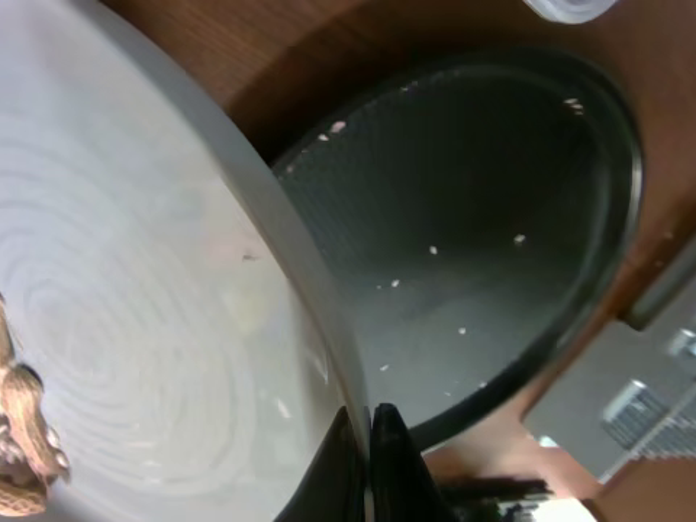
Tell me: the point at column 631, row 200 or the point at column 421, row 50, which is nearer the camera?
the point at column 421, row 50
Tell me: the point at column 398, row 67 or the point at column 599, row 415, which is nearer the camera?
the point at column 398, row 67
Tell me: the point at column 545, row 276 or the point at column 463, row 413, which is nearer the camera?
the point at column 545, row 276
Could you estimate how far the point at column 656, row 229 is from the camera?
about 43.2 centimeters
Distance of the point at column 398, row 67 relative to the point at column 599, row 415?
about 43.6 centimeters
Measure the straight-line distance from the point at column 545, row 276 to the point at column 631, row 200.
about 8.9 centimeters
